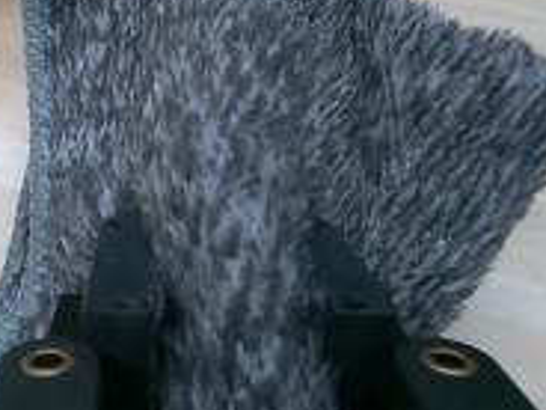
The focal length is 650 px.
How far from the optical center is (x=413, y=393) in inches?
2.70

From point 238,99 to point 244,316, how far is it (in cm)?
3.6

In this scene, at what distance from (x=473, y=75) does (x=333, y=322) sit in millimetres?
72

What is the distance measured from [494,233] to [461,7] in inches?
5.31

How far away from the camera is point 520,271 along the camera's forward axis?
17.4 centimetres

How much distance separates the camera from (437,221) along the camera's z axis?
12.0cm

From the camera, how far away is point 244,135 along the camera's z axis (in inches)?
3.77

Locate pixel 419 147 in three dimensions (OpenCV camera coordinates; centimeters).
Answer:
(2.7, -1.1, 12.8)

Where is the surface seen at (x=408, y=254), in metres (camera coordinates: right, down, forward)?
(0.022, 0.008, 0.117)

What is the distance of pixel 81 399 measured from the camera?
6.1 centimetres

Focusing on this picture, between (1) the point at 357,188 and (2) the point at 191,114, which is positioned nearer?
(2) the point at 191,114

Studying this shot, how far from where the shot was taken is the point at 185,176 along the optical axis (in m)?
0.09

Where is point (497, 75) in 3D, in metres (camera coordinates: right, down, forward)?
(0.041, -0.024, 0.131)

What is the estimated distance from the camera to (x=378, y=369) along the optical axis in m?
0.08

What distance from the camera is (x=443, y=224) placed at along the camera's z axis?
0.12 metres

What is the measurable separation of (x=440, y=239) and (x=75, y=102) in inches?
2.85

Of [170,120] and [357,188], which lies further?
[357,188]

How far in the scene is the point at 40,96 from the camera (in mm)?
126

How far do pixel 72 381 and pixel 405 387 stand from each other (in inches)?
1.36
